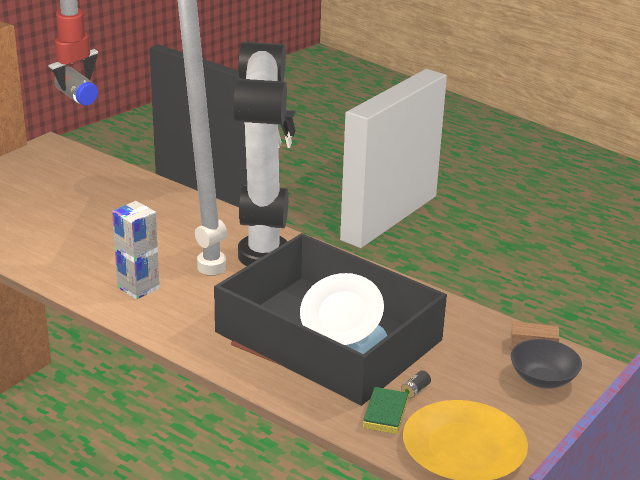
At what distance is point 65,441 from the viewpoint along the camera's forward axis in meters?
3.392

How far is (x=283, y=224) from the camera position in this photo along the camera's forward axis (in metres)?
2.726

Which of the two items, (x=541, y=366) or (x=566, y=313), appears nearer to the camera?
(x=541, y=366)

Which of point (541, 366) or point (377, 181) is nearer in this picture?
point (541, 366)

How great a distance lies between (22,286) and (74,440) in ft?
2.798

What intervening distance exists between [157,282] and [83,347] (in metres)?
1.213

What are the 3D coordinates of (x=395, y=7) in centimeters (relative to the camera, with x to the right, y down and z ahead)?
(37.6, -115.8, 577.2)

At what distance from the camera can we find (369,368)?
7.581 ft

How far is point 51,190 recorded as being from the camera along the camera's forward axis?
308.9cm

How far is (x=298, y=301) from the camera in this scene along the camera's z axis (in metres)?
2.655

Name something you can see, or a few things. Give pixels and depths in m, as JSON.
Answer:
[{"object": "sponge", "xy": [385, 410], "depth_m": 2.290}, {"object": "jar", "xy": [78, 87], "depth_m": 2.870}]

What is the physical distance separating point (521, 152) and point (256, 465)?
2.353m

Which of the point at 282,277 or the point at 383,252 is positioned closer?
the point at 282,277

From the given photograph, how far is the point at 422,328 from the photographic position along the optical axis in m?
2.444

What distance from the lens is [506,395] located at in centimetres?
238.1

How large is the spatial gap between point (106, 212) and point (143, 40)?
2.488 metres

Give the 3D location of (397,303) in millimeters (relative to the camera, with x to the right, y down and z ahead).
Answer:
(172, 141, 2575)

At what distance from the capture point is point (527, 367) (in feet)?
8.057
